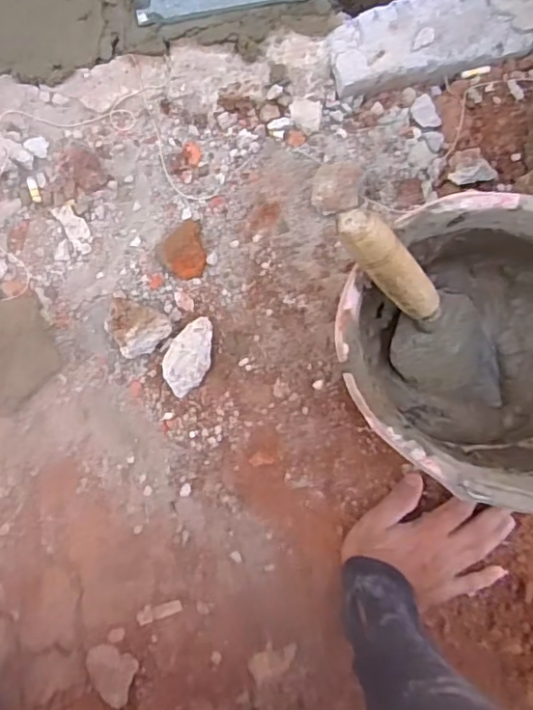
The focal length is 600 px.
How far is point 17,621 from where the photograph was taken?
22.69 inches

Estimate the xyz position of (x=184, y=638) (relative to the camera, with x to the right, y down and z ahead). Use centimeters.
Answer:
(-8.3, 25.8, 60.6)

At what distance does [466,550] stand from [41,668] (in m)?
0.40

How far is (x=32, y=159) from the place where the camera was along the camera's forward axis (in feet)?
1.94

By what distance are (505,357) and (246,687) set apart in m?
0.40

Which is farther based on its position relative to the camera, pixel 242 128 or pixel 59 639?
pixel 242 128

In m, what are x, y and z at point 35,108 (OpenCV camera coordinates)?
(-0.249, -0.266, 0.590)

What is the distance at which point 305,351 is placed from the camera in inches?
25.02

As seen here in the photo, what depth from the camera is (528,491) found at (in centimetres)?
48.7

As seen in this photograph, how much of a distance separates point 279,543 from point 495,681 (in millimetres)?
235

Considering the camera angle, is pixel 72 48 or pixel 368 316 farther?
pixel 72 48

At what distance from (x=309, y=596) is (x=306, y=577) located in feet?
0.06

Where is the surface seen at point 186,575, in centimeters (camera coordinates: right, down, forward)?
(-8.2, 20.3, 60.7)

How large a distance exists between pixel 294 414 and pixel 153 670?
10.56 inches

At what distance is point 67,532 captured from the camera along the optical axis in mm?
598

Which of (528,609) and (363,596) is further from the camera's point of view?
(528,609)

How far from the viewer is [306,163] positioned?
0.65 metres

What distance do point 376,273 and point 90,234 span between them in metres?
0.31

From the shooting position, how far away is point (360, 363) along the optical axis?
0.49 meters

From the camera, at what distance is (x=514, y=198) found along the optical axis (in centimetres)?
49.1

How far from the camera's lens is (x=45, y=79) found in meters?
0.58
